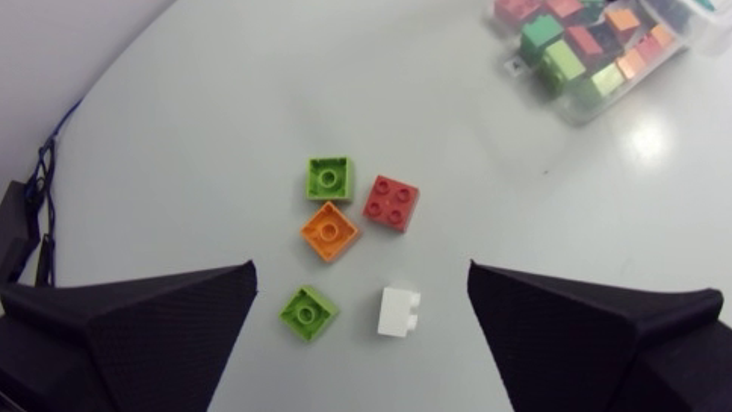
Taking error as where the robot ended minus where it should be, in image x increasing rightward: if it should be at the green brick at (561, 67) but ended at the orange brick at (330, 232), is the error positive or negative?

Negative.

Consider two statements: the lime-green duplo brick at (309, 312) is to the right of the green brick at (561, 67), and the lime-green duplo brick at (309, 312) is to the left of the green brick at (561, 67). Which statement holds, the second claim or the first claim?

The second claim.

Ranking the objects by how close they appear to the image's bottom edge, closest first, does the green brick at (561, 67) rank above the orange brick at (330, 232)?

No.

